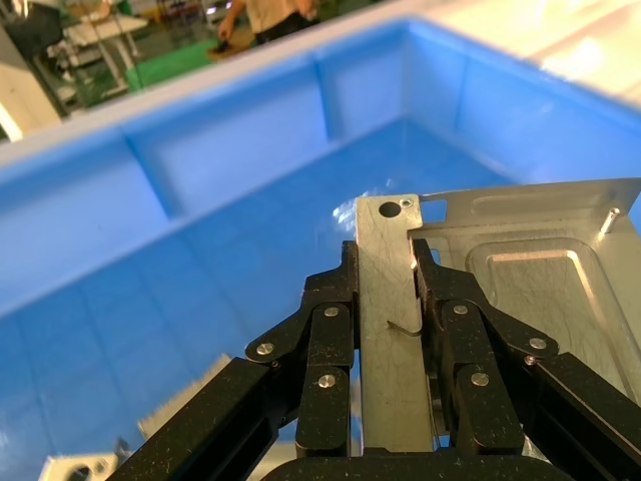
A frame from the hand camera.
Quick one: how much further out is the surface at (559, 51) than the surface at (620, 435)? No need to be exact.
~0.35 metres

From the camera, how far is the surface at (493, 165)? No need to be exact.
~0.35 metres

How far is the surface at (88, 267) from where the picture was taken? No need to be exact.
~0.33 metres

Taking 0.3 metres as the threshold, is the surface at (523, 37) beyond it from the camera? Reply YES or NO.
YES

What depth does the camera see the surface at (252, 179) at? No need to be exact.
~0.36 metres

From the camera, how far is the surface at (266, 363)? No need to be exact.
~0.10 metres

Distance of the surface at (88, 267) relative to the surface at (559, 51)? No need to be exact.
~0.48 metres

